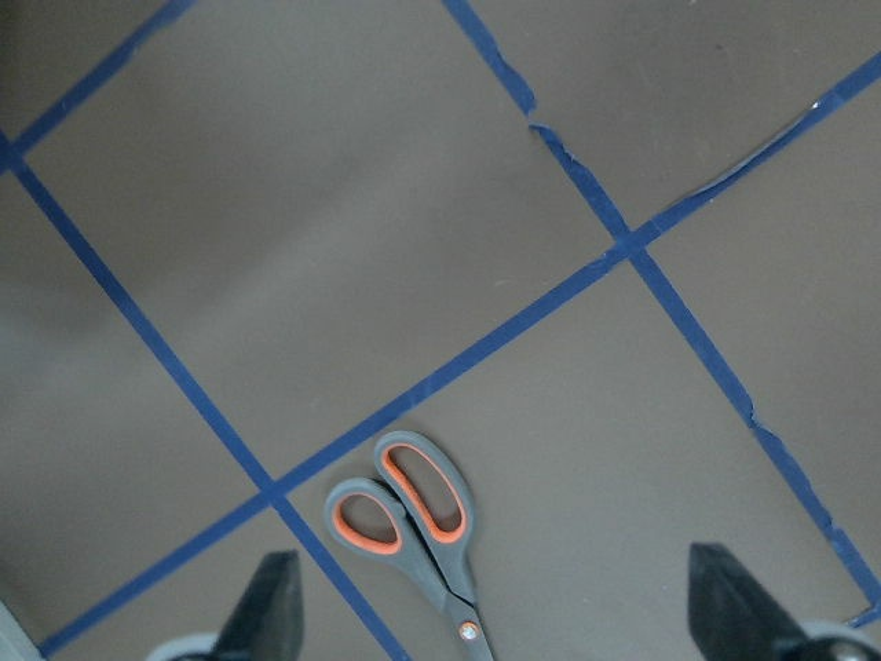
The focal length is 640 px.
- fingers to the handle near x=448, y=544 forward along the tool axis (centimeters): 18.1
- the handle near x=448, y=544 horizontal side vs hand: left
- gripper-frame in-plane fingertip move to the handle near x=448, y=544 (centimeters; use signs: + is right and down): -1.1, 7.7
